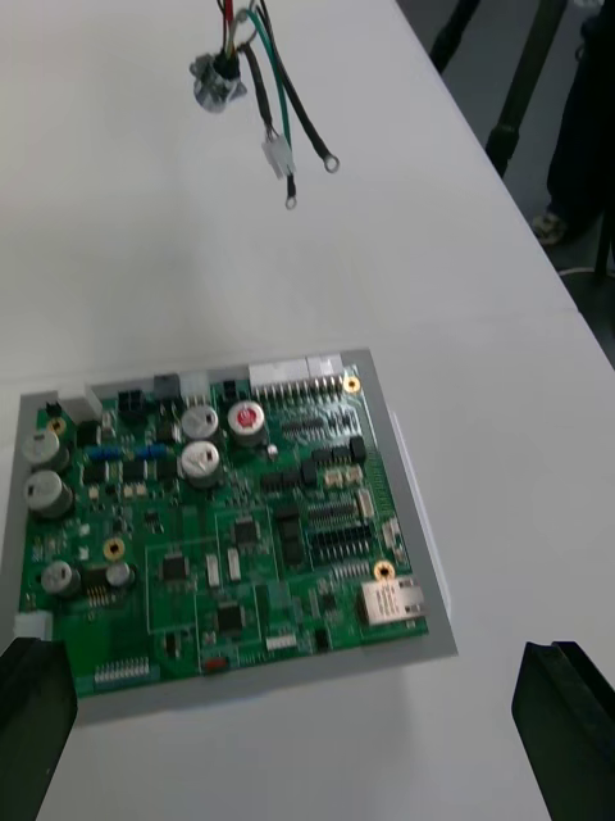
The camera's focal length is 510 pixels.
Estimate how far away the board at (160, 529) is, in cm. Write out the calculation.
Actual span ≈ 17.1 cm
Opposite edges: (24, 554), (389, 489)
Apparent span = sqrt((389 - 24)^2 + (554 - 489)^2) = 371 px
Distance from the camera = focal length * actual span / apparent span = 510 * 17.1 / 371 = 23.5 cm
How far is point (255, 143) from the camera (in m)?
0.65
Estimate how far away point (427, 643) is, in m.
0.21
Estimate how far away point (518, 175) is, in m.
1.80
